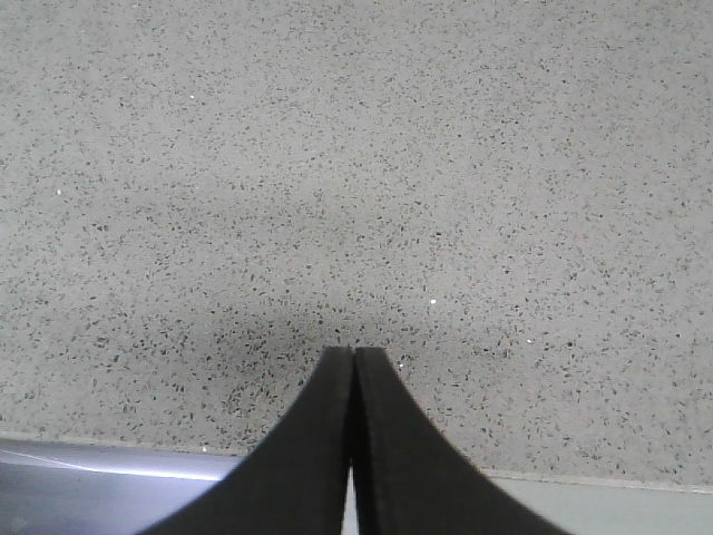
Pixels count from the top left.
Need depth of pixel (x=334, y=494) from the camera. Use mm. 65
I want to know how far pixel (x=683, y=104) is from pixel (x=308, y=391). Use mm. 387
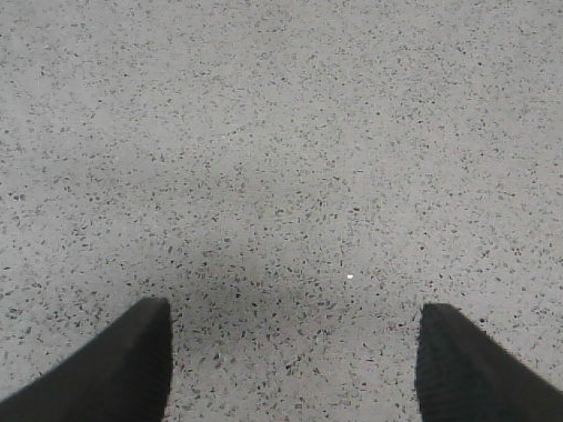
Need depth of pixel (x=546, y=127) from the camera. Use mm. 366
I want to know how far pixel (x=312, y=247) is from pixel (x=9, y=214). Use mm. 175
